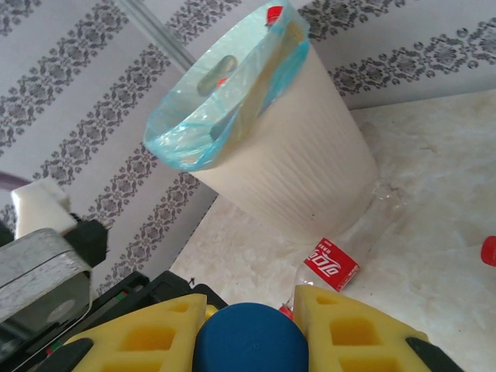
The red label seen at (328, 261) measures 6.0 centimeters across.
Judging by eye, the red label seen at (328, 261) is 39.8 centimeters from the camera.
